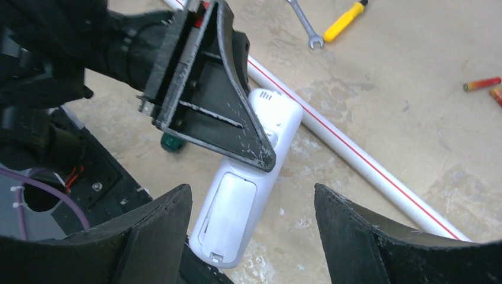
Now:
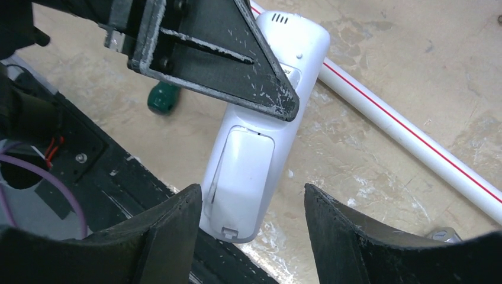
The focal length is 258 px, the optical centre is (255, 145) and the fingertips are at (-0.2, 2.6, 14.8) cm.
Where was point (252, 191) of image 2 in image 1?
[237, 225]
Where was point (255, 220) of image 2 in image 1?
[238, 248]
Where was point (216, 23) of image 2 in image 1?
[219, 97]
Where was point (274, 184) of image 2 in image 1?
[256, 221]
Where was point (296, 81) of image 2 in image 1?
[275, 142]
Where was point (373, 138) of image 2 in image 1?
[356, 183]
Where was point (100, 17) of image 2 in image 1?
[134, 82]
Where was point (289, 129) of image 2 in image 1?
[269, 177]
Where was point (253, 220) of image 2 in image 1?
[236, 248]
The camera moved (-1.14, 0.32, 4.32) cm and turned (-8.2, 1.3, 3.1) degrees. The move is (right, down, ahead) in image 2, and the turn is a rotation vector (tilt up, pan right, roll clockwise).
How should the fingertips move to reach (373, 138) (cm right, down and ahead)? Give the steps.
Match in image 1: (356, 183)
Lens distortion: small
Without the rotation = (356, 183) rotated by (8.2, -1.3, -3.1) degrees = (349, 140)
Parallax in x = 349 - 373 = -24 px
Pixels from centre = 349 - 255 = 94 px
Depth = (focal length · move right - pixels from centre · move ahead) / parallax = (258 · (-1.14) - 94 · 4.32) / (-24) = (-294.12 - 406.08) / (-24) = -700.2 / (-24) = 29.2 cm
Right of the camera = (x - centre x) · depth / focal length = (373 - 255) · 29.2 / 258 = 13.4 cm
Down from the camera = (y - centre y) · depth / focal length = (138 - 145) · 29.2 / 258 = -0.8 cm
From the fingertips = (right, down, depth) - fingertips = (13.4, -0.8, 29.2) - (-0.2, 2.6, 14.8) = (13.6, -3.4, 14.4) cm
Between the fingers? no
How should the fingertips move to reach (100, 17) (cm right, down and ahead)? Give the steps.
Match in image 1: (134, 82)
Lens distortion: small, but the point shifts too little to triangulate reliably
Depth by eye ≈ 15.4 cm
Right of the camera ≈ -9.4 cm
Down from the camera ≈ -7.8 cm
From the fingertips = (right, down, depth) - fingertips = (-9.4, -7.8, 15.4) - (-0.2, 2.6, 14.8) = (-9.2, -10.4, 0.6) cm
Between the fingers? no
